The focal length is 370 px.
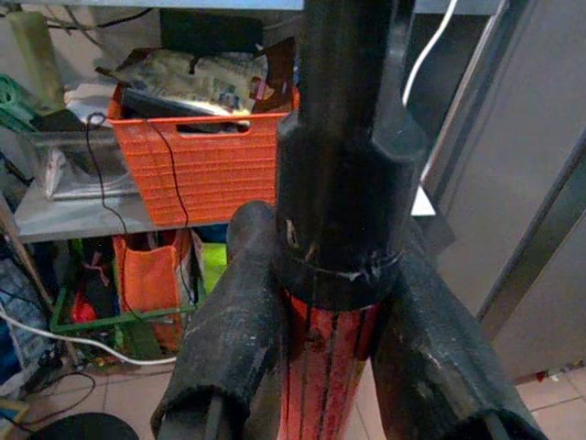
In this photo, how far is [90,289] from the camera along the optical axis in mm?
813

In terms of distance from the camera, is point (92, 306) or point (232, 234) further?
point (92, 306)

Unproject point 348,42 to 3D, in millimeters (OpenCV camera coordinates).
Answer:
(8, -26, 55)

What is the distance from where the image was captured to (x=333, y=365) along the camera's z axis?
7.7cm

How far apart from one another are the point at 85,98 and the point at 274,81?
356 millimetres

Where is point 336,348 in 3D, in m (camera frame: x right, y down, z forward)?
(0.008, 0.025, 0.073)

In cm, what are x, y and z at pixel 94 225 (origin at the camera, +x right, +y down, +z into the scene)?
(-36.8, 0.9, 67.9)

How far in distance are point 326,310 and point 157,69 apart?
0.694 m

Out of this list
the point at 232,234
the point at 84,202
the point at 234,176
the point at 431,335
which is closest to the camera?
the point at 431,335

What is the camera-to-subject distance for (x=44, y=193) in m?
0.715

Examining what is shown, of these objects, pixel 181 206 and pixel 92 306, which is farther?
pixel 92 306

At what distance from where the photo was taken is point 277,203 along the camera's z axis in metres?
0.063

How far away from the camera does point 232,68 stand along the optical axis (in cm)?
67.6

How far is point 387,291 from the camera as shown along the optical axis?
0.219ft

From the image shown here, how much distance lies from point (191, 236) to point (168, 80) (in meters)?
0.321

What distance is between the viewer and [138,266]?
28.13 inches

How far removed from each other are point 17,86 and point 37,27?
190 millimetres

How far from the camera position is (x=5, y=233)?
2.068 ft

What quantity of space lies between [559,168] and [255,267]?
0.638 meters

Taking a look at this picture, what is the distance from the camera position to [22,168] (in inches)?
29.69

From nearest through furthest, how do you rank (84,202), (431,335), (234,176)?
(431,335), (234,176), (84,202)

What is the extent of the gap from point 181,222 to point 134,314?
0.259 meters

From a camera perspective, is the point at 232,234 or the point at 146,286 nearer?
the point at 232,234
